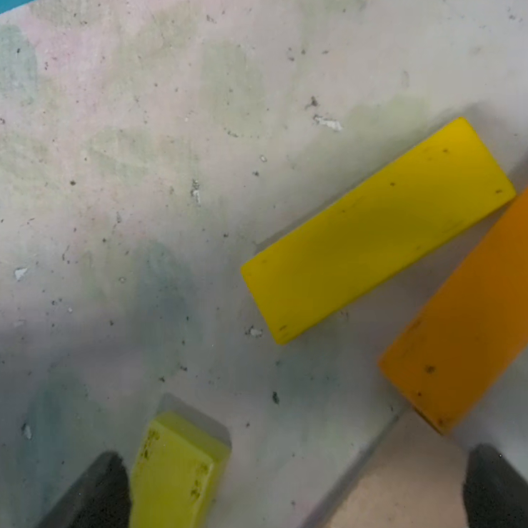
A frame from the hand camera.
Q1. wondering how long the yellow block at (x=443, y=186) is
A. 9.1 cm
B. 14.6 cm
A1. A

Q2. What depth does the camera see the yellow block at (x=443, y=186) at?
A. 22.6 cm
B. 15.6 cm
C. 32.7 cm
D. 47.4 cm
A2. B

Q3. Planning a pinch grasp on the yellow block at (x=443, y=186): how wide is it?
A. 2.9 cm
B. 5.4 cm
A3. A

